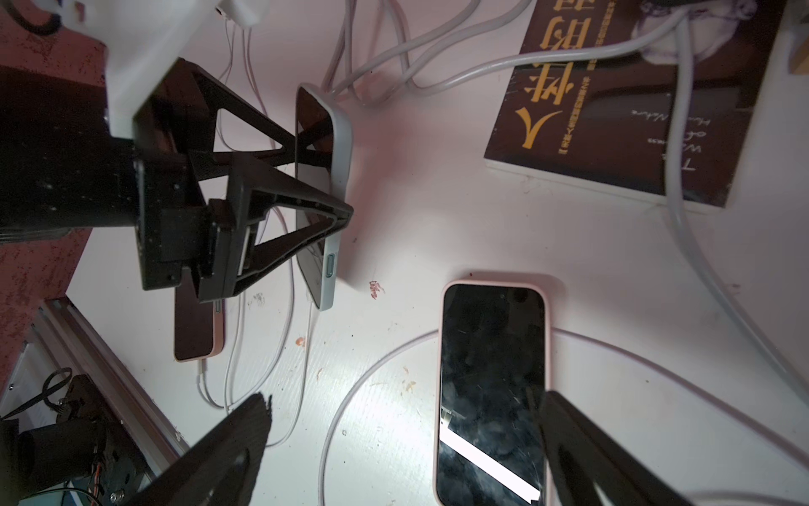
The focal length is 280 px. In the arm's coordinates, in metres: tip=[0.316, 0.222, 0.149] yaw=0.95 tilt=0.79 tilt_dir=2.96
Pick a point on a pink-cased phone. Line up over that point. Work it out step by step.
Pink-cased phone: at (491, 372)
Where the gripper would land: (467, 363)
Offset right in the image ≈ 0.017 m
Offset up in the image ≈ -0.004 m
Image right, in the arm's axes = (cos(yaw), sin(yaw)) = (cos(0.95), sin(0.95)) = (0.582, 0.813)
Image up, in the arm's axes = (-sin(yaw), cos(yaw)) = (-0.813, 0.582)
Move = offset right · image right + offset up · image up = 0.017 · (0.582, 0.813) + (-0.004) · (-0.813, 0.582) = (0.013, 0.011) m
Goal = tip + move = (0.316, 0.222) + (0.013, 0.011) = (0.329, 0.233) m
Length of the move = √(0.013² + 0.011²) = 0.017 m
Already lined up (within 0.02 m)? 0.017 < 0.02, so yes
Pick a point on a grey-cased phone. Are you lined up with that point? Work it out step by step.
Grey-cased phone: at (340, 144)
Where the gripper would land: (467, 363)
Offset right in the image ≈ -0.046 m
Offset up in the image ≈ 0.116 m
Image right, in the arm's axes = (cos(yaw), sin(yaw)) = (cos(0.95), sin(0.95)) = (0.582, 0.813)
Image up, in the arm's axes = (-sin(yaw), cos(yaw)) = (-0.813, 0.582)
Move = offset right · image right + offset up · image up = -0.046 · (0.582, 0.813) + 0.116 · (-0.813, 0.582) = (-0.121, 0.030) m
Goal = tip + move = (0.316, 0.222) + (-0.121, 0.030) = (0.195, 0.252) m
Length of the move = √((-0.121)² + 0.030²) = 0.125 m
Lined up (within 0.02 m)? 0.125 ≥ 0.02, so no
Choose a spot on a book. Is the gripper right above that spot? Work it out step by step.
Book: at (590, 144)
Where the gripper would land: (467, 363)
Offset right in the image ≈ 0.092 m
Offset up in the image ≈ 0.141 m
Image right, in the arm's axes = (cos(yaw), sin(yaw)) = (cos(0.95), sin(0.95)) = (0.582, 0.813)
Image up, in the arm's axes = (-sin(yaw), cos(yaw)) = (-0.813, 0.582)
Move = offset right · image right + offset up · image up = 0.092 · (0.582, 0.813) + 0.141 · (-0.813, 0.582) = (-0.061, 0.157) m
Goal = tip + move = (0.316, 0.222) + (-0.061, 0.157) = (0.255, 0.379) m
Length of the move = √((-0.061)² + 0.157²) = 0.168 m
Lined up (within 0.02 m)? 0.168 ≥ 0.02, so no
